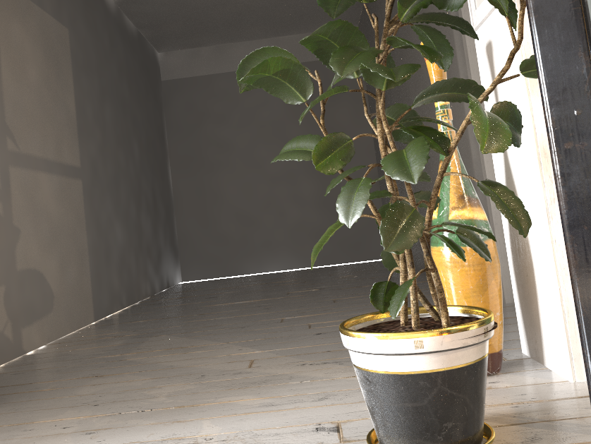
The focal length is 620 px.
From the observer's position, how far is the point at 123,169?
19.2 ft

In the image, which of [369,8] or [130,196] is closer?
[130,196]

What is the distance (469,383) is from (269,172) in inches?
263

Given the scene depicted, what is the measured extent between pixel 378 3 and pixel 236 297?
10.4 ft

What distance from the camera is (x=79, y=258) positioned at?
4.52m

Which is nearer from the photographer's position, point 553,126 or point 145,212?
point 553,126

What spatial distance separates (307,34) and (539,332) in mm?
6505

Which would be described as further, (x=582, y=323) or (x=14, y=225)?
(x=14, y=225)

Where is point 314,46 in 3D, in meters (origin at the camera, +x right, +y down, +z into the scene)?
(0.05, -0.43, 1.51)

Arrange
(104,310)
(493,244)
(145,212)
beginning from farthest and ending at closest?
(145,212) > (104,310) > (493,244)

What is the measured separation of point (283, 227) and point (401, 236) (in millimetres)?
6601

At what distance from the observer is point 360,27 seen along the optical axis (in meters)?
7.74

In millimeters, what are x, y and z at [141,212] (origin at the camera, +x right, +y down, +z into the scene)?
(-1579, -94, 6353)

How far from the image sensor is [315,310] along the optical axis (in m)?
3.98

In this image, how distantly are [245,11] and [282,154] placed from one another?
5.65m

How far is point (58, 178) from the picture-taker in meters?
4.26

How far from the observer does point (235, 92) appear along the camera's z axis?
7.97 metres

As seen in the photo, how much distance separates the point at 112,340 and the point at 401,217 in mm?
2761

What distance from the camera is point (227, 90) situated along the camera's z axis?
26.1ft

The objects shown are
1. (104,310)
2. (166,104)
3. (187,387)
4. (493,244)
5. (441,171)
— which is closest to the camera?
(441,171)

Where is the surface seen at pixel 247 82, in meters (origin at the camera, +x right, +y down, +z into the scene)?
(-0.12, -0.33, 1.48)

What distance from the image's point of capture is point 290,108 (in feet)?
26.1

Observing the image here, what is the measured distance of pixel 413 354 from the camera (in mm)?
1347
